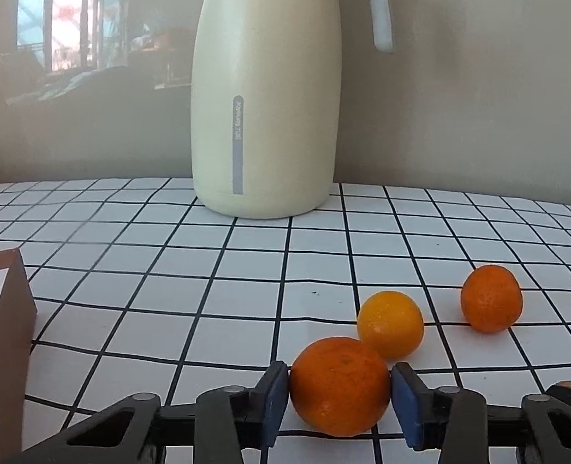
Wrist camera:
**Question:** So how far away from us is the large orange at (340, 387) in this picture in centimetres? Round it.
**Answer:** Roughly 13 cm.

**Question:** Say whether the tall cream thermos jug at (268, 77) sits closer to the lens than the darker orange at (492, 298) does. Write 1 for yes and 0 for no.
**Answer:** 0

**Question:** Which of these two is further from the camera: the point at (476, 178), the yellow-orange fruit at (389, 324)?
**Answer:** The point at (476, 178) is the more distant one.

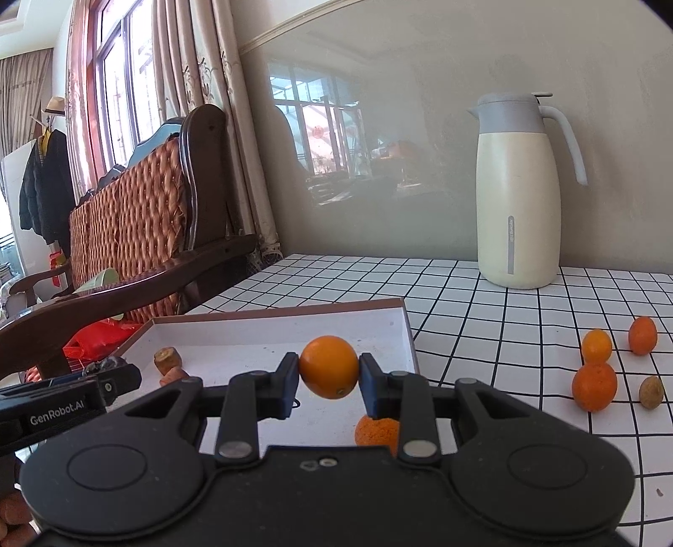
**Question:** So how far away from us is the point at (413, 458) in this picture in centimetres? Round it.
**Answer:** Roughly 5 cm.

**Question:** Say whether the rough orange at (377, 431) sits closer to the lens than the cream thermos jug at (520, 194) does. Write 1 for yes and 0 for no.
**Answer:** 1

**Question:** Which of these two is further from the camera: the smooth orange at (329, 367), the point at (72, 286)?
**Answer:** The point at (72, 286) is the more distant one.

